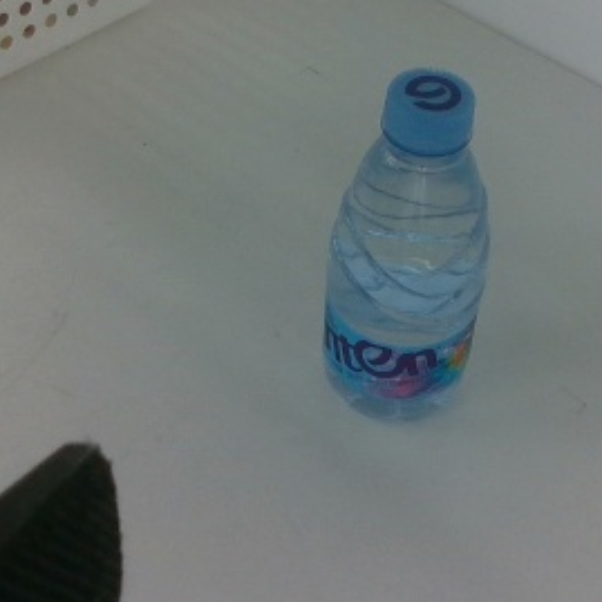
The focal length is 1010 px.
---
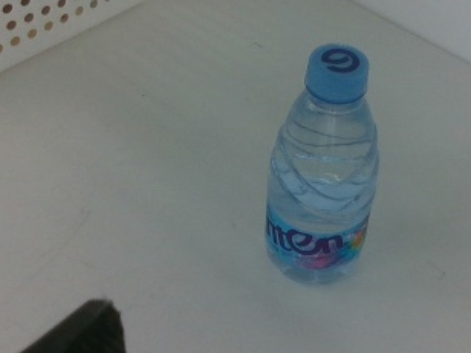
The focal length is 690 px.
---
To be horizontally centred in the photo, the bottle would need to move left.
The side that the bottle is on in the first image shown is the right.
